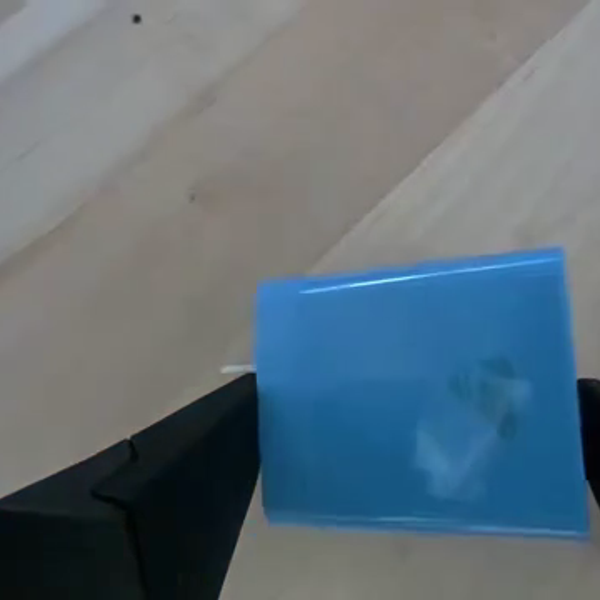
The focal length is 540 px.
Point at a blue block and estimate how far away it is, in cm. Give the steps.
Location: (420, 439)
Endpoints: (260, 410), (576, 392)
Size in the image = √((576 - 260)² + (410 - 392)²) = 317 px
Physical size ≈ 5.5 cm
Depth = focal length · physical size / size in the image = 540 · 5.5 / 317 = 9.4 cm
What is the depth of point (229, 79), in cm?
12.7
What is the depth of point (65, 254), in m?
0.120
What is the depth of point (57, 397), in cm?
11.7
